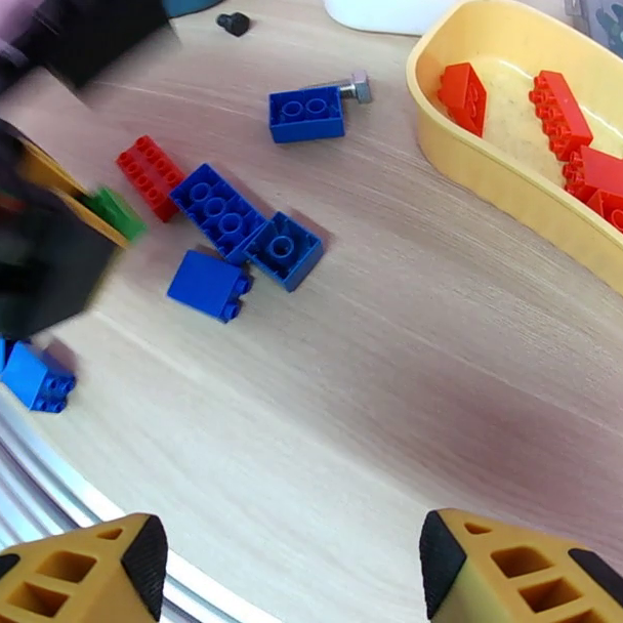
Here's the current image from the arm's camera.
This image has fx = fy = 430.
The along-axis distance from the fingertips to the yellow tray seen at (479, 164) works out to 15.8 centimetres.
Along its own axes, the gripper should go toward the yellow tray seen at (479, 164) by 9.9 centimetres to the right and 6.7 centimetres up.
